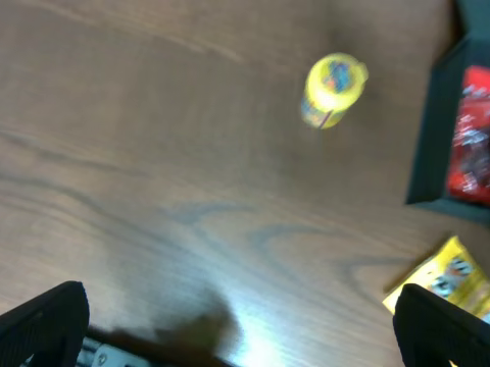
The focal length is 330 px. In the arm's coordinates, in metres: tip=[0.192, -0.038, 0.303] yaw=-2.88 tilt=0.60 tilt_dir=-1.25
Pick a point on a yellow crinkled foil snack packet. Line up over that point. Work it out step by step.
Yellow crinkled foil snack packet: pixel (447, 274)
Where the gripper would land: (246, 246)
Gap right in the image ≈ 0.229 m
Gap up in the image ≈ -0.027 m
Image right, in the arm's axes = (cos(yaw), sin(yaw)) = (cos(-2.88), sin(-2.88)) = (-0.966, -0.259)
Image up, in the arm's axes = (-sin(yaw), cos(yaw)) = (0.259, -0.966)
Move = gap right × image right + gap up × image up = 0.229 × (-0.966, -0.259) + (-0.027) × (0.259, -0.966) = (-0.228, -0.033) m
Target = tip + move = (0.192, -0.038) + (-0.228, -0.033) = (-0.036, -0.071) m
Length of the move = √((-0.228)² + (-0.033)²) = 0.230 m
Lined up before moving (within 0.02 m)? 0.230 ≥ 0.02, so no
